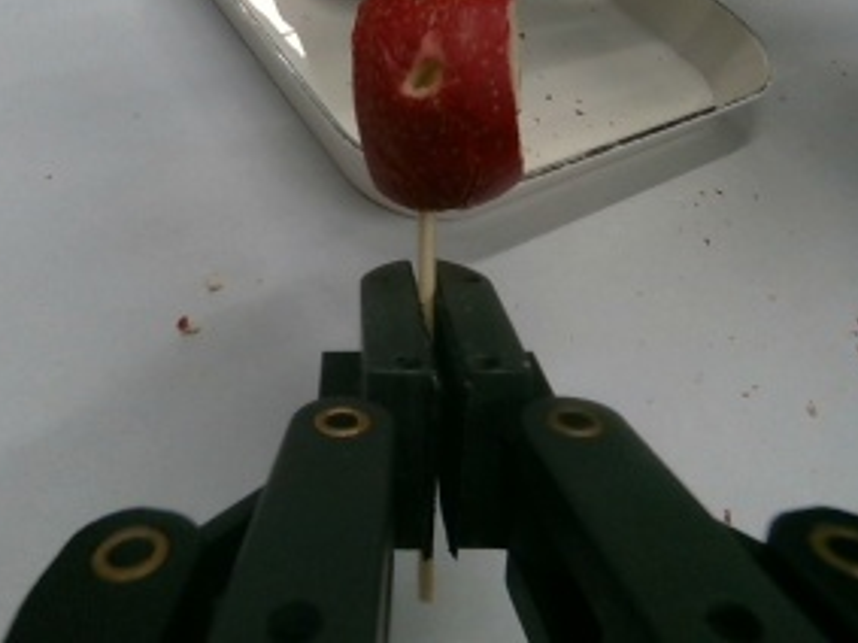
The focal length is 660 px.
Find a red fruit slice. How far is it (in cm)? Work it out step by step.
Pixel: (435, 47)
Edges: (356, 93), (514, 86)
Size in the image = sqrt((514 - 356)^2 + (93 - 86)^2) = 158 px
Actual size: about 1.9 cm
Distance from the camera = focal length * actual size / size in the image = 660 * 1.9 / 158 = 7.9 cm
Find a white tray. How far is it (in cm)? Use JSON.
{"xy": [644, 59], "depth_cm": 21.3}
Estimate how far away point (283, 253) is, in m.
0.143
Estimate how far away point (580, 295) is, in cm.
15.2
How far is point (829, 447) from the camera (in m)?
0.140
